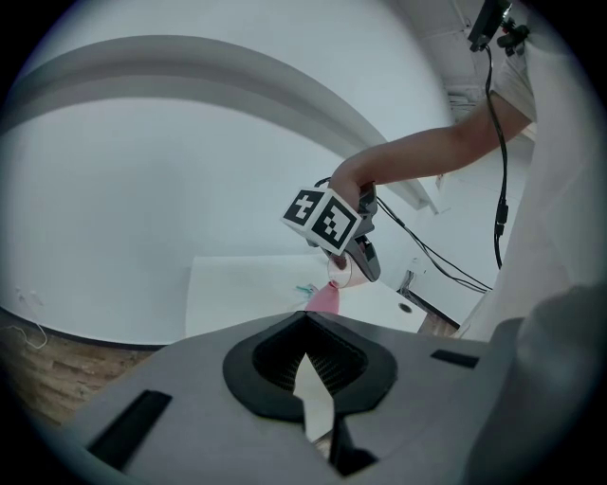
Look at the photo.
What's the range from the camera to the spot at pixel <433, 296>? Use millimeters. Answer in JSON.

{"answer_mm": 1805}

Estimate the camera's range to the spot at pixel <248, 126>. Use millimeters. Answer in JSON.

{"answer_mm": 437}

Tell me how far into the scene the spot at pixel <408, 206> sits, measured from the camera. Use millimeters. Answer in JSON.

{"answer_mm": 1331}

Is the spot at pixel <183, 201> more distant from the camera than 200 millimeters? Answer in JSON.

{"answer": true}

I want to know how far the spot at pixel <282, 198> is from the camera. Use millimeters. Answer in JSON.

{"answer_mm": 627}

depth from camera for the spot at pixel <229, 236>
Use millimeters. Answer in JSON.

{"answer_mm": 566}

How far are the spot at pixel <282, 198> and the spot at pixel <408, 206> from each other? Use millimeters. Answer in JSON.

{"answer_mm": 1431}

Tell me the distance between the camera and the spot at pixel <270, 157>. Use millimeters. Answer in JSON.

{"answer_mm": 531}

